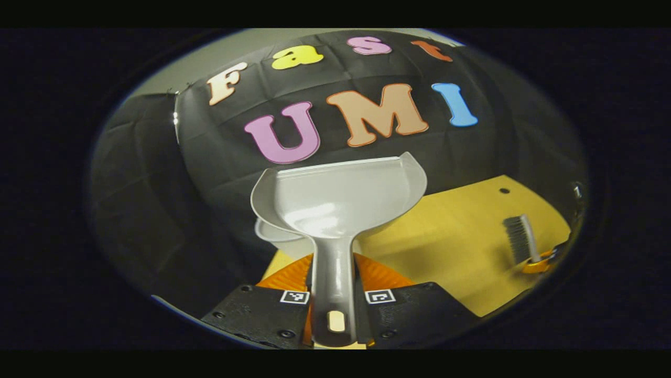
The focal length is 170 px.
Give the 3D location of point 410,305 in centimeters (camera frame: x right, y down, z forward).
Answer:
(3.5, 6.1, 5.4)

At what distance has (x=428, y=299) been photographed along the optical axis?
2.18 inches

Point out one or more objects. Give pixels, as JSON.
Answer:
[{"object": "counter", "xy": [461, 247]}, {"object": "white cup", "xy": [274, 237]}]

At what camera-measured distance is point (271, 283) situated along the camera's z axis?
85 mm

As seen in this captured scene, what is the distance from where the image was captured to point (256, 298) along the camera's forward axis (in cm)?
5.9

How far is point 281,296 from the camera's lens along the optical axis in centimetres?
6.5

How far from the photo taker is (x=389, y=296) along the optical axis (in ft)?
0.213

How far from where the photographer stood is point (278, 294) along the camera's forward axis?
6.7 cm

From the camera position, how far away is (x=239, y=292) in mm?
61

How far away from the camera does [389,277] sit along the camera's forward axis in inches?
3.61

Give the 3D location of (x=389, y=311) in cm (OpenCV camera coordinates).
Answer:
(2.5, 6.2, 5.3)
